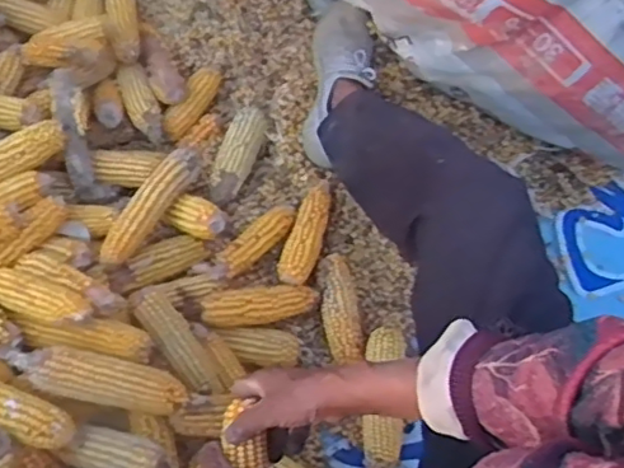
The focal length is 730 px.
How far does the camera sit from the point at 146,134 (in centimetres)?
105.9

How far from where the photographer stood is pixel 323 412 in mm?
615

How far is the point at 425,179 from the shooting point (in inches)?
30.09

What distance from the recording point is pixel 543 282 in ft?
2.22

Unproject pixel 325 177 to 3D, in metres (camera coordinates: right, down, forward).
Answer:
(0.020, -0.080, 1.044)

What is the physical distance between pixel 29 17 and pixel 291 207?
47.9 centimetres

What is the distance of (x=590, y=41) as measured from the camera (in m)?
0.93

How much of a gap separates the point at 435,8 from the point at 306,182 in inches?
12.10

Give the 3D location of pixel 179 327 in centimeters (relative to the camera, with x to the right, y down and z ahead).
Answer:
(-15.6, 11.0, 86.3)

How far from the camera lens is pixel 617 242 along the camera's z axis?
1060 mm

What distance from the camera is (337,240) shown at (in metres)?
1.03

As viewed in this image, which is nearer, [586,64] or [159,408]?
[159,408]

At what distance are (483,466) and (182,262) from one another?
1.992 ft

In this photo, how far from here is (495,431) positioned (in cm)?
53.5

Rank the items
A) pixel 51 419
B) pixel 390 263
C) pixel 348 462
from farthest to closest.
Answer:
1. pixel 390 263
2. pixel 348 462
3. pixel 51 419

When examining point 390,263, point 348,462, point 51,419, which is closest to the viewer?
point 51,419

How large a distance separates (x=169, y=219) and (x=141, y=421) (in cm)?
27.1

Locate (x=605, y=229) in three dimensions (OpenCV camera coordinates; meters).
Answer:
(0.425, -0.006, 1.065)

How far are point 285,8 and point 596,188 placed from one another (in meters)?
0.55

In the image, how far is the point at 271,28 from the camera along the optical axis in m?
1.15

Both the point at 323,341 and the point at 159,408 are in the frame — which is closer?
the point at 159,408

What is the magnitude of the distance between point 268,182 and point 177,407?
368mm

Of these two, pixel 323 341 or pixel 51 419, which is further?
pixel 323 341
